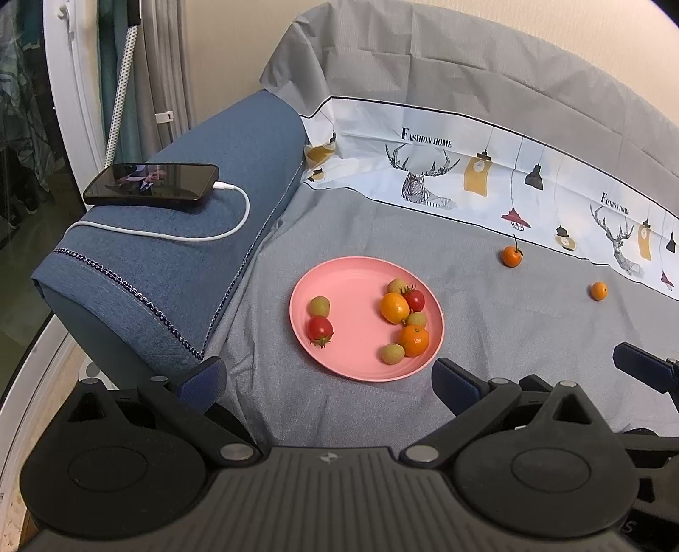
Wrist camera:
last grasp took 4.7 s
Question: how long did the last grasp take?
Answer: 4.7 s

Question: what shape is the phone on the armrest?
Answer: flat rectangle, rounded corners

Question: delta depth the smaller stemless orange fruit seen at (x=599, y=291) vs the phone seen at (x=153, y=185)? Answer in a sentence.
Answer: From the viewpoint, the smaller stemless orange fruit seen at (x=599, y=291) is farther than the phone seen at (x=153, y=185) by approximately 16.8 centimetres.

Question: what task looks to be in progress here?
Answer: The gripper seems to be picking up small fruits and putting them on a plate.

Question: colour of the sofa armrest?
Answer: blue

